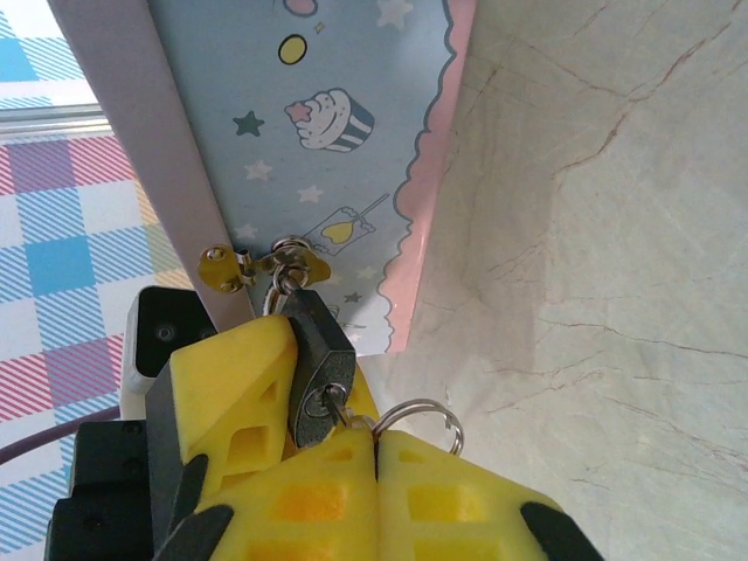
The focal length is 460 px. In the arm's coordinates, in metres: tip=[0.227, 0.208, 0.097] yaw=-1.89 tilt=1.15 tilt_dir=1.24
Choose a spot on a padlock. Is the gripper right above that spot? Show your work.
Padlock: at (318, 374)
Spot straight below the gripper: (667, 351)
Offset right in the image: about -0.027 m
Offset up in the image: about 0.004 m
Image right, in the arm's axes = (cos(yaw), sin(yaw)) = (cos(-1.89), sin(-1.89)) = (-0.314, -0.949)
Image up, in the arm's axes = (-sin(yaw), cos(yaw)) = (0.949, -0.314)
Move = offset right * image right + offset up * image up = -0.027 * (-0.314, -0.949) + 0.004 * (0.949, -0.314) = (0.012, 0.024) m
Goal = tip + move = (0.227, 0.208) + (0.012, 0.024) = (0.239, 0.232) m
Distance to move = sqrt(0.012^2 + 0.024^2) = 0.027 m
Lined up (within 0.02 m)? 0.027 >= 0.02, so no
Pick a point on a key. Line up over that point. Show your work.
Key: at (340, 409)
Spot straight below the gripper: (667, 351)
Offset right in the image: about -0.026 m
Offset up in the image: about -0.010 m
Image right, in the arm's axes = (cos(yaw), sin(yaw)) = (cos(-1.89), sin(-1.89)) = (-0.314, -0.949)
Image up, in the arm's axes = (-sin(yaw), cos(yaw)) = (0.949, -0.314)
Move = offset right * image right + offset up * image up = -0.026 * (-0.314, -0.949) + (-0.010) * (0.949, -0.314) = (-0.001, 0.028) m
Goal = tip + move = (0.227, 0.208) + (-0.001, 0.028) = (0.226, 0.236) m
Distance to move = sqrt((-0.001)^2 + 0.028^2) = 0.028 m
Lined up before the move (within 0.02 m)? 0.028 >= 0.02, so no
